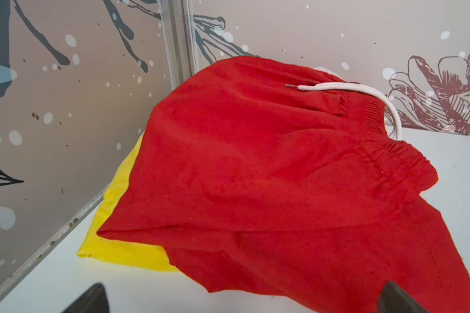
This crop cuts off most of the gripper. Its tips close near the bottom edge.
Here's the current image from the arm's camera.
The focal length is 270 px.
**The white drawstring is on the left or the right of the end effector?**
Right.

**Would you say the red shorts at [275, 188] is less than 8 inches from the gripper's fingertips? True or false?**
True.

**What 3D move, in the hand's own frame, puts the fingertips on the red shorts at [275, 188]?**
Right by 1.1 inches; down by 1.4 inches; forward by 4.2 inches.

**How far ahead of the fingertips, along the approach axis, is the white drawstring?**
Approximately 9.6 inches.

